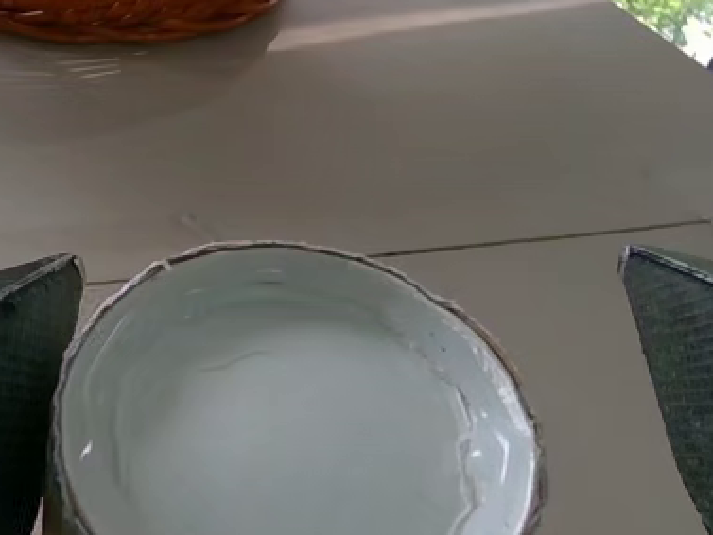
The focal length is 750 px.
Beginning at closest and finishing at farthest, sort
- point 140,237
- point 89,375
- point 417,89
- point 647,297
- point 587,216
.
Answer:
point 89,375 → point 647,297 → point 140,237 → point 587,216 → point 417,89

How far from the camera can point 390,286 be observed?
9.2cm

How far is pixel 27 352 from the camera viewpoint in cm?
7.9

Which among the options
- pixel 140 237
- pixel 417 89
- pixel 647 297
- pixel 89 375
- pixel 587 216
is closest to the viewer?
pixel 89 375

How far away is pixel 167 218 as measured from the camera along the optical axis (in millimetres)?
211

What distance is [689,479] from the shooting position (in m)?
0.091

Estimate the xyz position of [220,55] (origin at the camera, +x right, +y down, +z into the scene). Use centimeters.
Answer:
(-5.3, -8.3, 28.2)

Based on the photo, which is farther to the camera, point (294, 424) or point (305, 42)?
point (305, 42)

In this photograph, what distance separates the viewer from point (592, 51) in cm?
35.2

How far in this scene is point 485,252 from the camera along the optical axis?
22.2 cm

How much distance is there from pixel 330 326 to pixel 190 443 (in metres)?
0.022

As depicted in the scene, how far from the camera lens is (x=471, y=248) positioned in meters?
0.223

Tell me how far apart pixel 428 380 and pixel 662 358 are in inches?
1.11

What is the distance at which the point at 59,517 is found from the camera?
7.1 centimetres

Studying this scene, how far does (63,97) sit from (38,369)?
189 millimetres

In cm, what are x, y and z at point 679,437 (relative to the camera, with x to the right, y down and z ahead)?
(3.7, 1.9, 9.2)

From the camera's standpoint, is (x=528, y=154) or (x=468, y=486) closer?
(x=468, y=486)

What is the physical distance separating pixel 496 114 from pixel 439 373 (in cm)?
21.2

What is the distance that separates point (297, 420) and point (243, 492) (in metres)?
0.010

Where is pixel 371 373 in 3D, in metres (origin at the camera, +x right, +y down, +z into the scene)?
(0.002, 0.012, 0.089)

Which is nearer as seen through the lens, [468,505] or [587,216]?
[468,505]

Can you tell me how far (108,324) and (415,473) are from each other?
3.7 cm

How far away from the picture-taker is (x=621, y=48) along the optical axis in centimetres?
35.9
